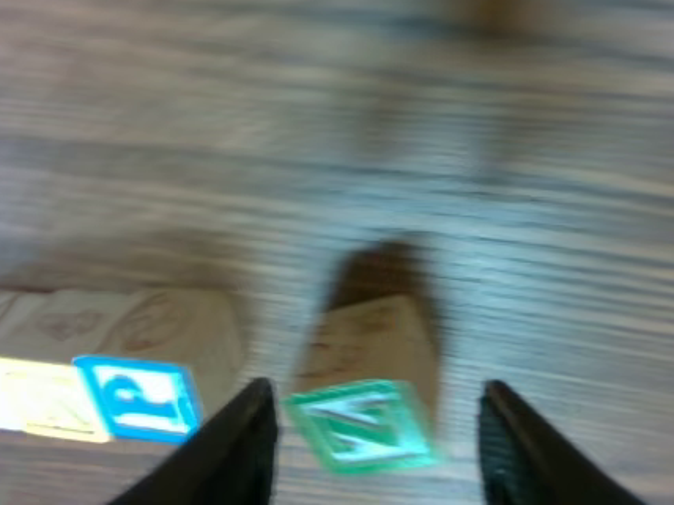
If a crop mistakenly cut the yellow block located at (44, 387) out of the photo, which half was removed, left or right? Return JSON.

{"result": "left"}

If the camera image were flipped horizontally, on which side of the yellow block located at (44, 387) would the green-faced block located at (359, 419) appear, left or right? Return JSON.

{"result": "left"}

